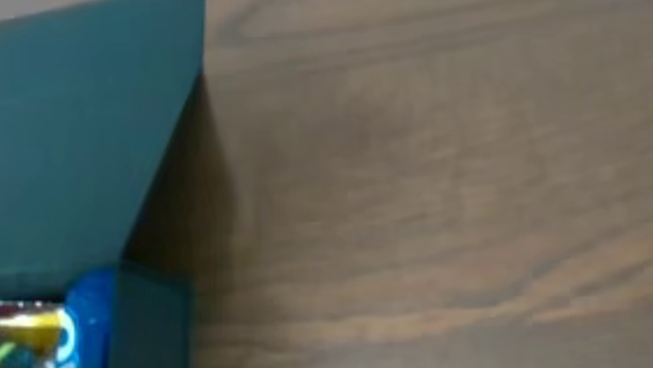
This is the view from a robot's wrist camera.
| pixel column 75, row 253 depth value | 469mm |
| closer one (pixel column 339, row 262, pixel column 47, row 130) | pixel column 339, row 262 |
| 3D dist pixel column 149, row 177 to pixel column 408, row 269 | 176mm |
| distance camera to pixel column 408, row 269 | 471mm |
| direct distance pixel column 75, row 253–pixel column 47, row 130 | 144mm |
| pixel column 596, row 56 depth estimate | 466mm |
